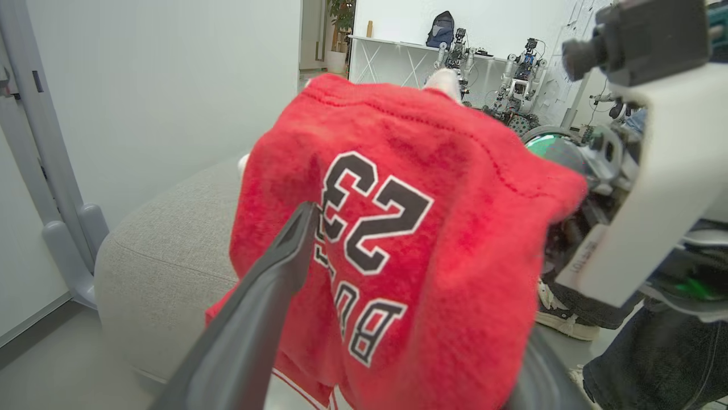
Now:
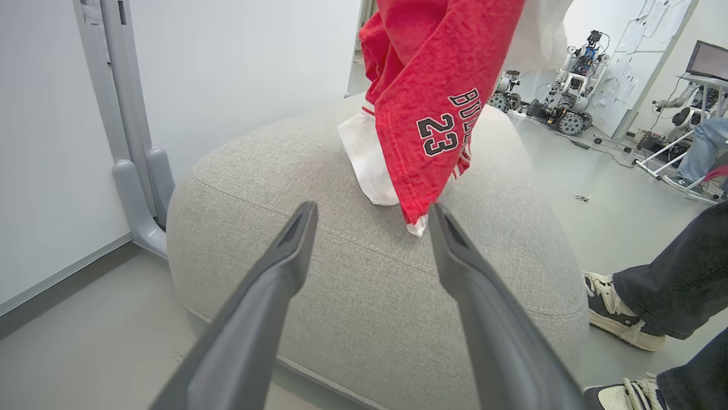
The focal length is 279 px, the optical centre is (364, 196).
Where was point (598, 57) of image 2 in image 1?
[537, 62]
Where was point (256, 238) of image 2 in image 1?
[172, 296]
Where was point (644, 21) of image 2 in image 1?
[574, 26]
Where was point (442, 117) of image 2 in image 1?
moved
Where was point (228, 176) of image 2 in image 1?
[145, 237]
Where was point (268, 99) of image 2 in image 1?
[209, 138]
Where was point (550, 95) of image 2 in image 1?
[498, 101]
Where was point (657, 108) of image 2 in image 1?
[594, 102]
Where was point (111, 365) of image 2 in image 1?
out of view
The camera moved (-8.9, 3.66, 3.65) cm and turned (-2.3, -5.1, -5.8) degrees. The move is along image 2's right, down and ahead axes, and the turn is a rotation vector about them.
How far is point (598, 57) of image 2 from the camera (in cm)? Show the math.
Match in image 1: (537, 62)
Lens distortion: too large to triangulate
Depth ~ 287.5 cm
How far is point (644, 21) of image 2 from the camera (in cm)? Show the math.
Match in image 1: (574, 26)
Lens distortion: too large to triangulate
Depth ~ 260.1 cm
